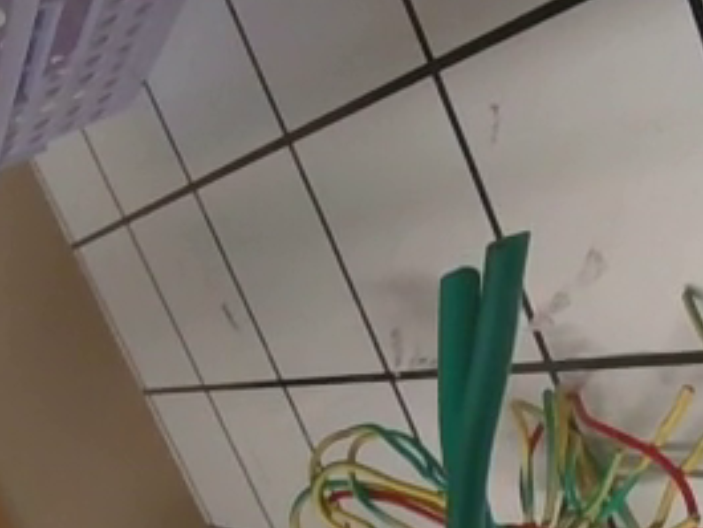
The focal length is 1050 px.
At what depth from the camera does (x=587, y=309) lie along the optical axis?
309 mm

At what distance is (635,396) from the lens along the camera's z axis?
0.307m

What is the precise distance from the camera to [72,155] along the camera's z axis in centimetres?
61.0

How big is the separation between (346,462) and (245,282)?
99mm

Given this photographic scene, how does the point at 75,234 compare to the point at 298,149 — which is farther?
the point at 75,234

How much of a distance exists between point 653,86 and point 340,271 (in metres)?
0.186

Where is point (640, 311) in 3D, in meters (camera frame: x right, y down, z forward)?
(0.082, 0.013, 0.291)

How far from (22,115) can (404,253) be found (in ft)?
0.518

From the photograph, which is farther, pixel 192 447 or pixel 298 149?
pixel 192 447

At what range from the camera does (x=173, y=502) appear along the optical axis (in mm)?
769

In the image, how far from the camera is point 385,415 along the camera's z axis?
43.7 centimetres

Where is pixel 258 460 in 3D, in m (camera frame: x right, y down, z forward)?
(-0.051, 0.109, 0.577)

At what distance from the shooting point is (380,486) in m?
0.452

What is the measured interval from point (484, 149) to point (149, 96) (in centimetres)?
22.2

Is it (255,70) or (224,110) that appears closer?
(255,70)

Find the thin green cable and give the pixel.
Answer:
(478, 465)

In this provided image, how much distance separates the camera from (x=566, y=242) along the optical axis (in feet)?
1.004

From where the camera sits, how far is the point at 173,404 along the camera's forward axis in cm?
64.6
